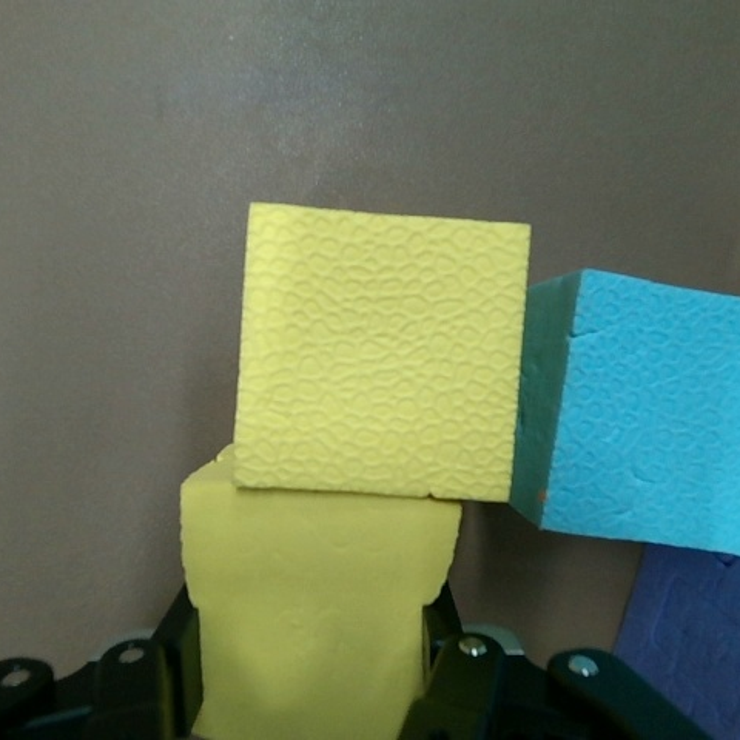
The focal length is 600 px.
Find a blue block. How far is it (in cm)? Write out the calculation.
Position in the image: (666, 407)
Opposite edges: (640, 539), (681, 288)
Size in the image = sqrt((681 - 640)**2 + (539 - 288)**2) = 254 px
Physical size ~ 5.4 cm
Distance = focal length * physical size / size in the image = 600 * 5.4 / 254 = 12.8 cm
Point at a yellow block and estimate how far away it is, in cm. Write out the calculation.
Position in the image: (310, 585)
Opposite edges: (189, 587), (422, 641)
Size in the image = sqrt((422 - 189)**2 + (641 - 587)**2) = 239 px
Physical size ~ 5.0 cm
Distance = focal length * physical size / size in the image = 600 * 5.0 / 239 = 12.6 cm
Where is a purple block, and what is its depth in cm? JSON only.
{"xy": [734, 639], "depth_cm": 14.5}
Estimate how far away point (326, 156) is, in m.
0.185
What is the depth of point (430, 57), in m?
0.185
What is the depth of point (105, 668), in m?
0.109
